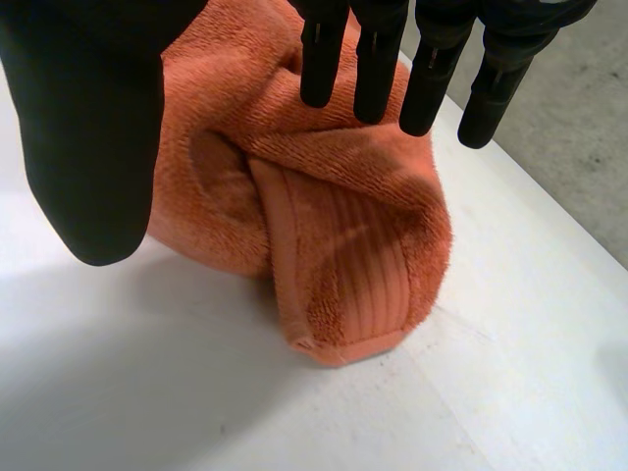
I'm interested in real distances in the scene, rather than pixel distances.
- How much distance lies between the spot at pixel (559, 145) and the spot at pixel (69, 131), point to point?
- ~68.7 cm
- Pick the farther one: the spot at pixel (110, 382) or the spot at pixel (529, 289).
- The spot at pixel (529, 289)
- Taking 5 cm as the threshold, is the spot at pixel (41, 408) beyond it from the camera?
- Yes
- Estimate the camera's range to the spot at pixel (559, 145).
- ~59.1 cm
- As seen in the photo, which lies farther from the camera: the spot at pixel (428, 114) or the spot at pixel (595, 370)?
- The spot at pixel (595, 370)
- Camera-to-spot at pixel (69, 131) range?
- ~6.4 cm
